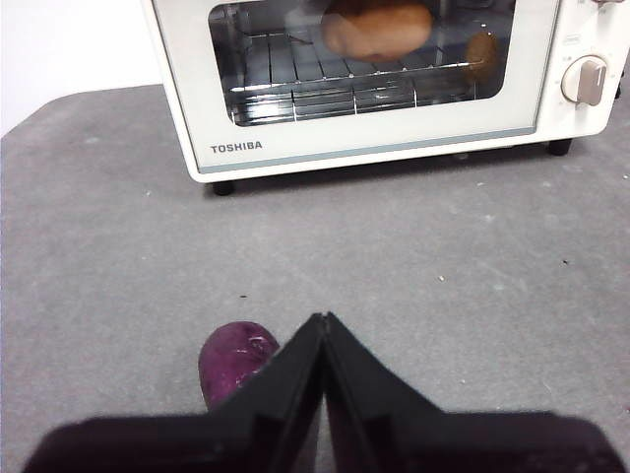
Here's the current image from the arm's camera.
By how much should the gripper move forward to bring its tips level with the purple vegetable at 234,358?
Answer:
7.2 cm
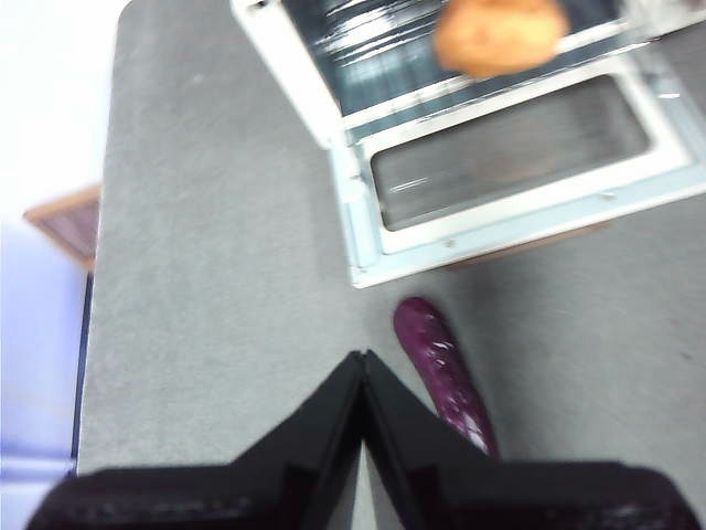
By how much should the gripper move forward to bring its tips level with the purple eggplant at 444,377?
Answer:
21.5 cm
